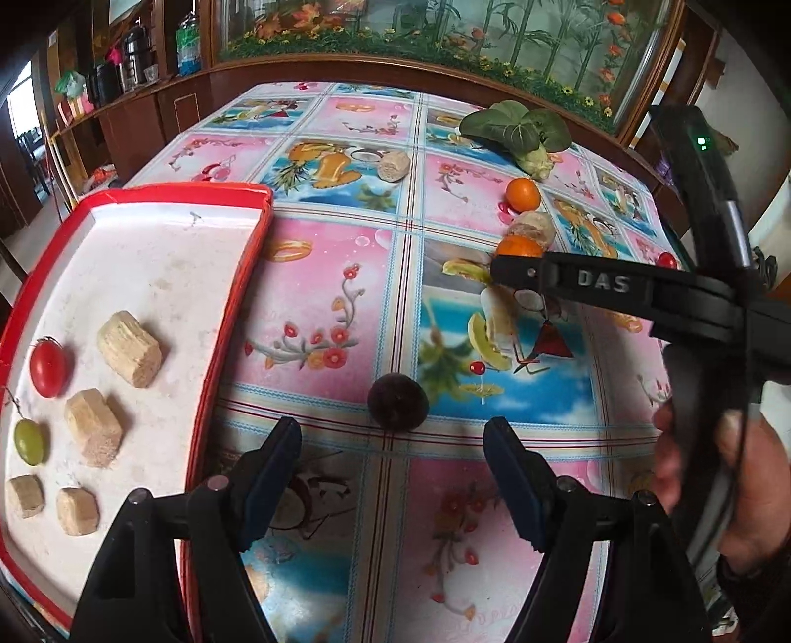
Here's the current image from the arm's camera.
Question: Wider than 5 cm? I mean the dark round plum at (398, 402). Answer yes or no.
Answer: No

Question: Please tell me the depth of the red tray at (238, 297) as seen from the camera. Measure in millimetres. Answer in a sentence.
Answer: Looking through the camera, the red tray at (238, 297) is about 132 mm away.

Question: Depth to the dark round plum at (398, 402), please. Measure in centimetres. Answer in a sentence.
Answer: The estimated depth of the dark round plum at (398, 402) from the camera is 12.4 cm.

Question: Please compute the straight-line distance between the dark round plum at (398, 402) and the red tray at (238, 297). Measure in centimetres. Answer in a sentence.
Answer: The red tray at (238, 297) lies at a distance from the dark round plum at (398, 402) of about 9.0 cm.

